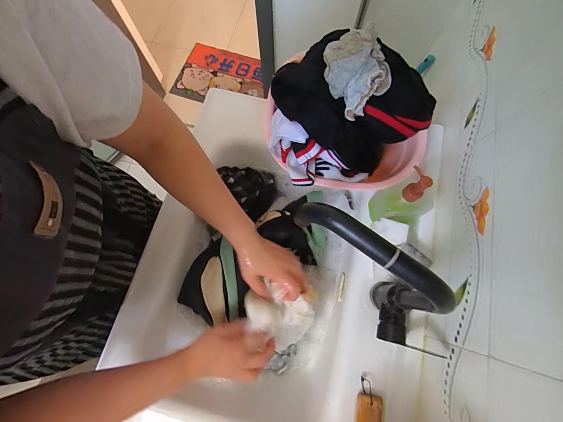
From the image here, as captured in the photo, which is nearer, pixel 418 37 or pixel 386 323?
pixel 386 323

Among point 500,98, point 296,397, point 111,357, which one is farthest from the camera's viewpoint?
point 296,397

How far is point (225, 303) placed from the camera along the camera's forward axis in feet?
1.561

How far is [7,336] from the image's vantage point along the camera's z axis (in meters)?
0.207

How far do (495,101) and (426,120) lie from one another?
0.433 ft

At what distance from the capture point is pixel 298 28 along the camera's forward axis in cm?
89.2

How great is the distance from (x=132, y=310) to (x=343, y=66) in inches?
20.26

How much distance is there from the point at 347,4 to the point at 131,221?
816 millimetres

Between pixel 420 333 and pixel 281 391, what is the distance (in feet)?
0.884

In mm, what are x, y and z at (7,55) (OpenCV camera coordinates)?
(-163, -92, 155)

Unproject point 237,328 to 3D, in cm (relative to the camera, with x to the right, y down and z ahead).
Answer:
(-7.1, 19.1, 42.4)

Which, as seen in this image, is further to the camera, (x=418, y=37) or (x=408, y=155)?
(x=418, y=37)

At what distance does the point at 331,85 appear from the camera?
33.7 cm

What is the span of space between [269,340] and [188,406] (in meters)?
0.165

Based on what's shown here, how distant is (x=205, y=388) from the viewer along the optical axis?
46.4cm

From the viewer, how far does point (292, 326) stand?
488mm

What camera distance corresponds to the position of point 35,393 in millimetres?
295

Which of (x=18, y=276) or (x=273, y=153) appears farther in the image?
(x=273, y=153)

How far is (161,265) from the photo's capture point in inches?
20.11

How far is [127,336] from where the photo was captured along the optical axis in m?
0.448

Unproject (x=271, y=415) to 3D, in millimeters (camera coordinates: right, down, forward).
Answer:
(-16, 341, 434)

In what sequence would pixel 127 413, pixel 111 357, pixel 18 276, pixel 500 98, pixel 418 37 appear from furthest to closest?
pixel 418 37
pixel 111 357
pixel 500 98
pixel 127 413
pixel 18 276

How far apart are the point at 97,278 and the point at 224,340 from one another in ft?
0.684
